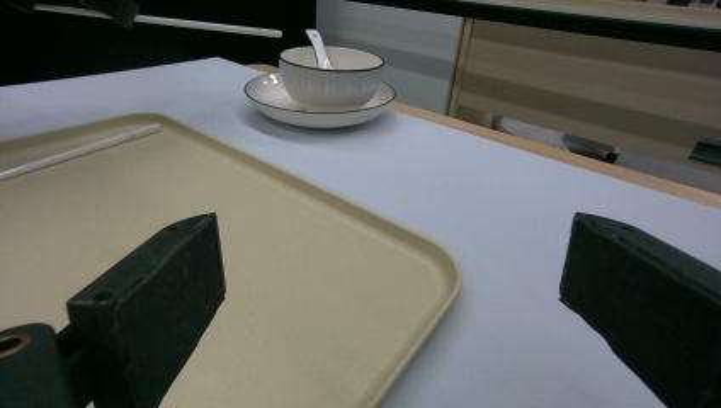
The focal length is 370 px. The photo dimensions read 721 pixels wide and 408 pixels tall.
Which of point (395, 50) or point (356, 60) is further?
point (395, 50)

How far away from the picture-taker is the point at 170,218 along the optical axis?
10.12 inches

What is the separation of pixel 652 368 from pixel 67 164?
1.293 feet

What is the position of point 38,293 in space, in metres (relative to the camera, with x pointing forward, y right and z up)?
(0.196, -0.172, -0.048)

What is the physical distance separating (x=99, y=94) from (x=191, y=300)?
522 mm

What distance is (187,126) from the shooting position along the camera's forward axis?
0.365m

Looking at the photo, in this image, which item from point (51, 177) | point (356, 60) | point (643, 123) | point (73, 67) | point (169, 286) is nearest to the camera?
point (169, 286)

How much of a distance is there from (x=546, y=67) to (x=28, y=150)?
1339 mm

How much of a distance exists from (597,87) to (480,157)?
1.046 m

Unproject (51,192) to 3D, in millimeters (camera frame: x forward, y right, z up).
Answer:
(274, -230, 8)

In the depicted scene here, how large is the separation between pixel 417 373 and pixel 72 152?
0.341m

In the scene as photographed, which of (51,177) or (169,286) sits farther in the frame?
(51,177)

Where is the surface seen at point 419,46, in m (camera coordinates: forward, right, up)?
(1.488, 0.239, 0.633)

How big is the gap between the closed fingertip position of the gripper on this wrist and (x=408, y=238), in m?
0.135

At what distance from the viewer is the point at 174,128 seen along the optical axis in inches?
14.74

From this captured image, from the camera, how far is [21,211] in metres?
0.253

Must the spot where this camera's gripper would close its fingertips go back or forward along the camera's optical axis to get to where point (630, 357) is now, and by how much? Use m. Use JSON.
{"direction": "back", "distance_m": 0.033}

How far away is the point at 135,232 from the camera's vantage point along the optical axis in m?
0.243

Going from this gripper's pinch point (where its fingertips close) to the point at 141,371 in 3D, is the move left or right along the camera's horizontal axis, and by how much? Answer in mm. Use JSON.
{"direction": "left", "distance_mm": 44}

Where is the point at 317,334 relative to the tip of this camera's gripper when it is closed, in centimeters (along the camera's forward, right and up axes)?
(7.4, -3.0, -5.9)

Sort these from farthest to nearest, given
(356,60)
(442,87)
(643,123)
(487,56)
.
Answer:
(442,87)
(487,56)
(643,123)
(356,60)

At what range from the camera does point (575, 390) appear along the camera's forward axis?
0.170 meters

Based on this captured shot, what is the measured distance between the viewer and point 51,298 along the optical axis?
0.194 m

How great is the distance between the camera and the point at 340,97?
0.381 meters

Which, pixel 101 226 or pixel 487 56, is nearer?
pixel 101 226

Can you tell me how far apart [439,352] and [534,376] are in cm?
4.5

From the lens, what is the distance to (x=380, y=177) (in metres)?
0.329
